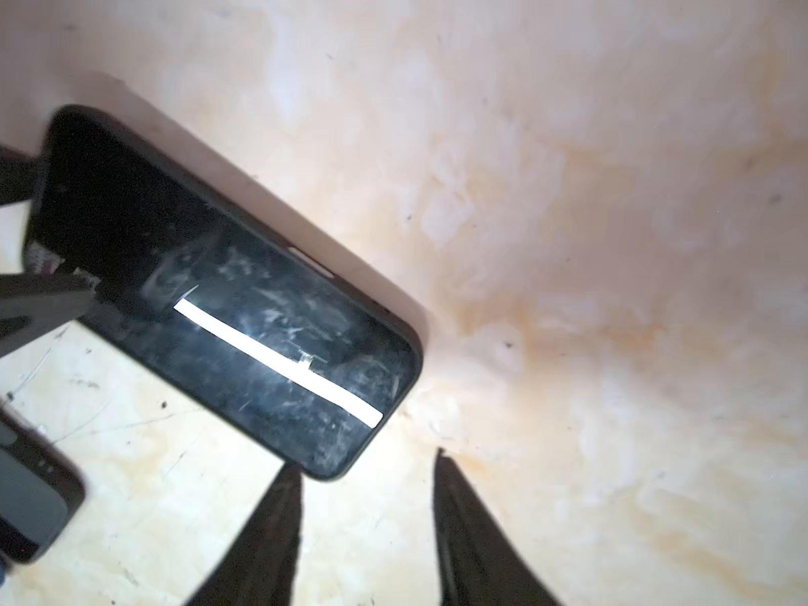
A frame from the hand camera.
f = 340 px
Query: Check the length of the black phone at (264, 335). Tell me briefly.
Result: Roughly 150 mm at its longest.
